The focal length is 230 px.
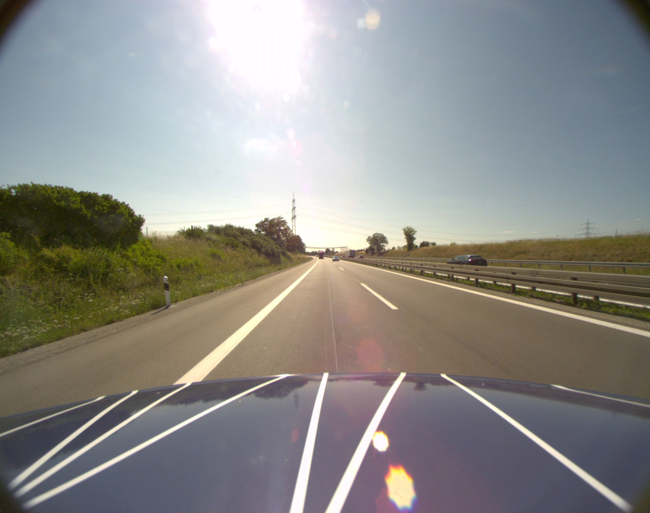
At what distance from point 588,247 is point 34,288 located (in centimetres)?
3701

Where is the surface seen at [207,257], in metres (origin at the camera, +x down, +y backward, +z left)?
(-0.15, -19.01, 9.91)

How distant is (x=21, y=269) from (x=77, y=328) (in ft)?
14.0

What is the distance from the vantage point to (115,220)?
11.7 m

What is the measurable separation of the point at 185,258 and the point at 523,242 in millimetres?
39322

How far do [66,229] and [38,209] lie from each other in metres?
1.13

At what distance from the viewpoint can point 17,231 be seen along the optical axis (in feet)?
28.7

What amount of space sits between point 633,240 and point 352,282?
25.8 m

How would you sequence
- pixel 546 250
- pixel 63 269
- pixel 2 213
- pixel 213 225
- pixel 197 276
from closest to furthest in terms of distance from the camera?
pixel 63 269 < pixel 2 213 < pixel 197 276 < pixel 546 250 < pixel 213 225

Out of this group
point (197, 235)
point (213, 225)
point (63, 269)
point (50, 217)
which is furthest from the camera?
point (213, 225)

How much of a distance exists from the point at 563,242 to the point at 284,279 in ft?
107

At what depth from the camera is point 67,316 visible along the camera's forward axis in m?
6.11

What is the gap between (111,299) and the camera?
8418mm

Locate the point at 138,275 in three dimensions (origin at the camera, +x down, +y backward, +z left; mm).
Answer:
(746, -10605, 8713)

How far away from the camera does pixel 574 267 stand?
20339mm

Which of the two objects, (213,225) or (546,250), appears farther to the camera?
(213,225)

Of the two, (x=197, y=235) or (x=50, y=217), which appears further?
(x=197, y=235)

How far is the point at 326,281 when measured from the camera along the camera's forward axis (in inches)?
585

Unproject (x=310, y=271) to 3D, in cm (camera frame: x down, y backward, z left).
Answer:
(133, -2418, 165)

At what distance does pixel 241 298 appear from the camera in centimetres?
948

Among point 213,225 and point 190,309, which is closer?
point 190,309

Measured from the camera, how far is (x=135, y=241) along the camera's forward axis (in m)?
13.8

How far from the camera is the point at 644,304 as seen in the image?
4.68m
